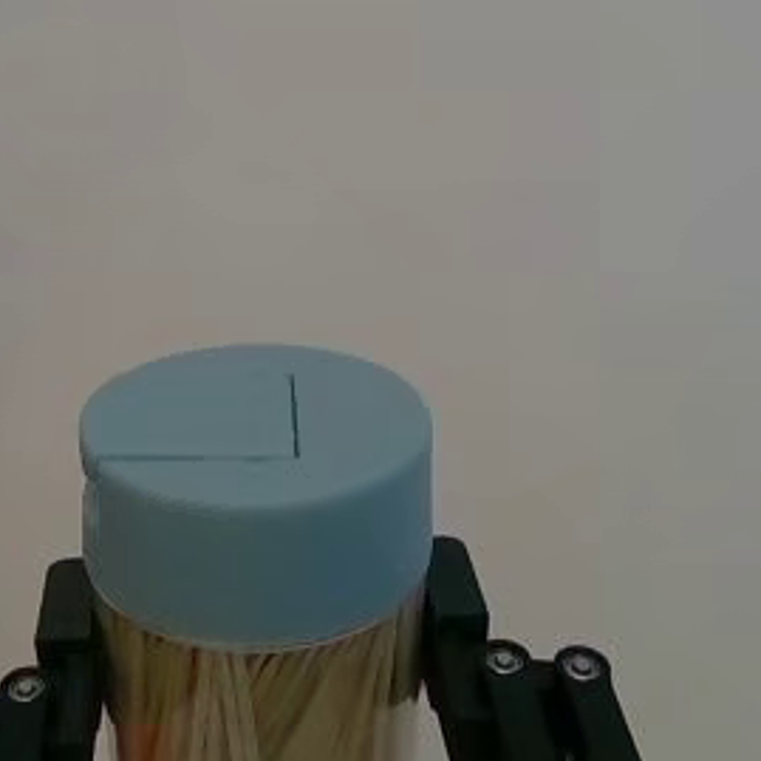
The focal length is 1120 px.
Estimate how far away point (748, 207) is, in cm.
32.3
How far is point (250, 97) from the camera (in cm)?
37.1
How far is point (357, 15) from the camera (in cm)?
35.9
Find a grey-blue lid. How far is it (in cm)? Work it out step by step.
Position in the image: (258, 473)
Edge pixels: (86, 496), (431, 496)
Size in the image = 431 − 86 = 345 px
Physical size ≈ 4.3 cm
Depth = focal length × physical size / size in the image = 1120 × 4.3 / 345 = 14.0 cm
